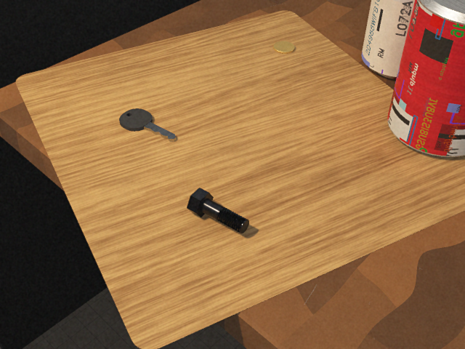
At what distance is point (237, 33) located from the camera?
54.9 centimetres

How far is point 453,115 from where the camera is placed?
38.7 centimetres

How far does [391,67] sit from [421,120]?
9.4 cm

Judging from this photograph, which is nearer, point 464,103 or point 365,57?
point 464,103

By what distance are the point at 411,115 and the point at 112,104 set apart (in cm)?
23.0

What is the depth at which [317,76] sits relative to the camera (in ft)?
1.621

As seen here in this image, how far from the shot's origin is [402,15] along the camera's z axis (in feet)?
1.470

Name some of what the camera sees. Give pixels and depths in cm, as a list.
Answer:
- key [143,122]: 43.9 cm
- bolt [215,211]: 36.0 cm

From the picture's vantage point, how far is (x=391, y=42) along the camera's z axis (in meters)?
0.466

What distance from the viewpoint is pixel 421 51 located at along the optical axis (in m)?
0.377

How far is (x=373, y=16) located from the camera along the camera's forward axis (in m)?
0.470

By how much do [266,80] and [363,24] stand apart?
0.142m

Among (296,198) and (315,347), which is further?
(296,198)

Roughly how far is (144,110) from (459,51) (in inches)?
9.10

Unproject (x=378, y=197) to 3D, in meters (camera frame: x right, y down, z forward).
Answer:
(0.098, 0.015, 0.386)

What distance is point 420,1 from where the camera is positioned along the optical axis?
1.205 ft

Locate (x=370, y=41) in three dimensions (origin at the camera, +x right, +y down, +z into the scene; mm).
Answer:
(116, -111, 483)

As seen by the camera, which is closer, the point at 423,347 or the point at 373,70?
the point at 423,347
